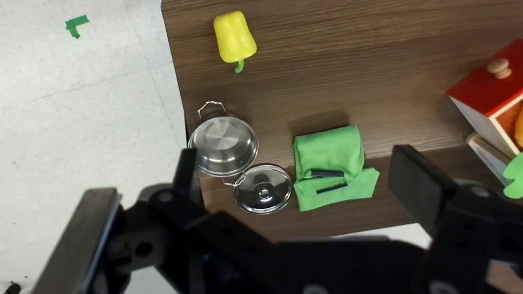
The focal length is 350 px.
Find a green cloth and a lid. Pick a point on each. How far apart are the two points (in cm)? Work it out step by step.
Green cloth: at (328, 151), depth: about 54.1 cm
Lid: at (260, 204), depth: about 59.8 cm
Gap in the image plane: about 13.8 cm
Depth gap = 59.8 - 54.1 = 5.7 cm
Straight-line distance = sqrt(gap in the image plane^2 + depth gap^2) = sqrt(13.8^2 + 5.7^2) = 14.9 cm
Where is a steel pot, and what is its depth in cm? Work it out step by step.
Location: (223, 144)
Edge pixels: (198, 126), (249, 167)
Apparent size = sqrt((249 - 198)^2 + (167 - 126)^2) = 65 px
Physical size: about 10.1 cm
Depth = focal length * physical size / apparent size = 350 * 10.1 / 65 = 54.4 cm
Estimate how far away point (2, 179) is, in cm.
142.7
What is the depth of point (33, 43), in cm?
119.2
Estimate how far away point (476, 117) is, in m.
0.48
